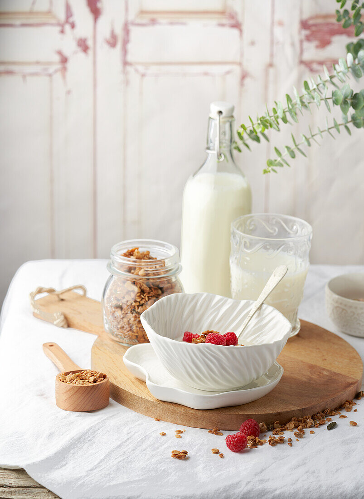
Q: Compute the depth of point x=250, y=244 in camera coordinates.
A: 92 centimetres.
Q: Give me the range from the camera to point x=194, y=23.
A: Approximately 130 centimetres.
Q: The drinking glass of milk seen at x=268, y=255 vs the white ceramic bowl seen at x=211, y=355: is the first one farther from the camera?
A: yep
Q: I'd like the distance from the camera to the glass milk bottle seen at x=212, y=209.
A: 97 centimetres.
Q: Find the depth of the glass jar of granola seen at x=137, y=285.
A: 90 centimetres.
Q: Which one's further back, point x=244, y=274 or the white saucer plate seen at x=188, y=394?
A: It would be point x=244, y=274.
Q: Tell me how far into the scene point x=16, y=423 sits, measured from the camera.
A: Roughly 78 centimetres.
